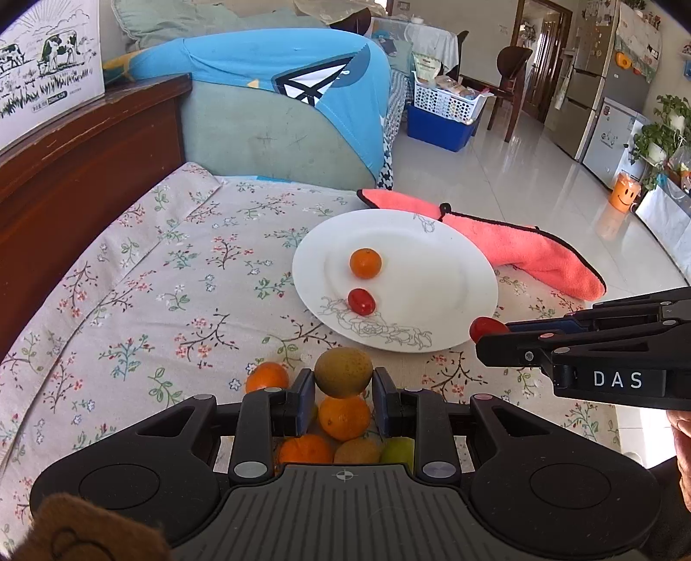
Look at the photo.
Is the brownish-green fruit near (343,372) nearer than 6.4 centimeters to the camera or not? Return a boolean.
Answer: False
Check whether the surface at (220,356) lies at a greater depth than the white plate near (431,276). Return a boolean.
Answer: False
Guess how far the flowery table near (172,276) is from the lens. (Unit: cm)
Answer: It's roughly 29.7 centimeters from the lens.
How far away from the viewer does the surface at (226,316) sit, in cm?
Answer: The depth is 26.7 centimeters.
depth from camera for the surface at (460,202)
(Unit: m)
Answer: The surface at (460,202) sits about 1.194 meters away.
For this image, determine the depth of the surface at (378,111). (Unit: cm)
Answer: Maybe 38.9 centimeters.
